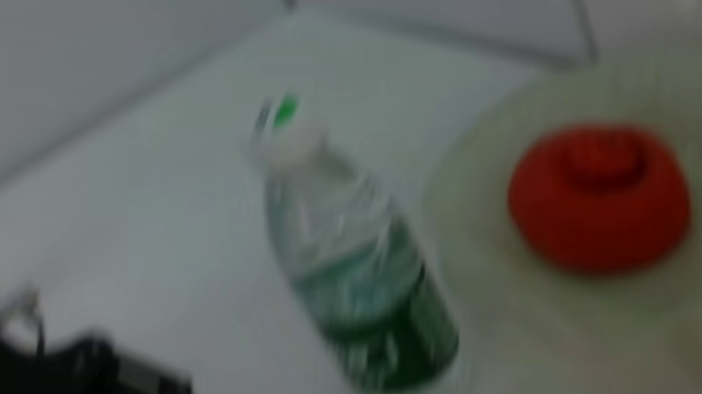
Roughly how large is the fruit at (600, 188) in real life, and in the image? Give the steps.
Actual size: about 7.6 cm
Opposite edges: (600, 123), (600, 276)
Size in pixels = 276 - 123 = 153 px
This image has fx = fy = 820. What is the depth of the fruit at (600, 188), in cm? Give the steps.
Depth = focal length * actual size / size in pixels = 820 * 7.6 / 153 = 40.7 cm
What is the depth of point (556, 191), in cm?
40.6
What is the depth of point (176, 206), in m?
0.63
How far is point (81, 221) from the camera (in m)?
0.67
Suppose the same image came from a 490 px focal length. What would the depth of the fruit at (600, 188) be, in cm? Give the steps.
Depth = focal length * actual size / size in pixels = 490 * 7.6 / 153 = 24.3 cm
